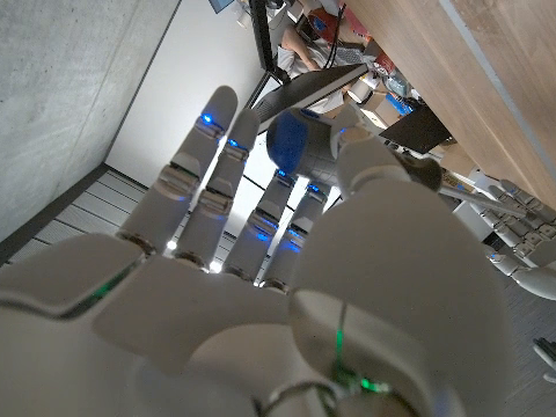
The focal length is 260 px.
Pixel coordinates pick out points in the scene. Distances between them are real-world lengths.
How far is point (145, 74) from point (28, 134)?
1.314 metres

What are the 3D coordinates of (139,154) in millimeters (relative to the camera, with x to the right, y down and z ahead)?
(-1256, -449, 2331)

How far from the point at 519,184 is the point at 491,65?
45.5cm

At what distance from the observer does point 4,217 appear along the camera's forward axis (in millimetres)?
1163

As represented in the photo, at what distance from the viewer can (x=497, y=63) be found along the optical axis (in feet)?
1.377

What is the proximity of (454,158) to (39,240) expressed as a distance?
8.428ft

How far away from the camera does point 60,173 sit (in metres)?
1.516

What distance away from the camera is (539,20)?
31.8 centimetres

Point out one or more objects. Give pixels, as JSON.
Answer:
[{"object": "blue handle", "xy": [287, 138]}]

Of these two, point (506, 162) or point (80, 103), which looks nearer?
point (506, 162)

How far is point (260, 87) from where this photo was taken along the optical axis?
2.049 metres

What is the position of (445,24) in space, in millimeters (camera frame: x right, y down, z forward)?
(277, -280, 433)

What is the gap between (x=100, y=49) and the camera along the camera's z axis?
1191 millimetres

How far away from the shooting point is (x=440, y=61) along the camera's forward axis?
52.1 cm

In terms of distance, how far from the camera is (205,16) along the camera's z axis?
203.0 cm

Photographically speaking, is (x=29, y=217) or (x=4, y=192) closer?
(x=4, y=192)

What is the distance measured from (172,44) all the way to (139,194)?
1187mm

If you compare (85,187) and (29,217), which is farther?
(85,187)
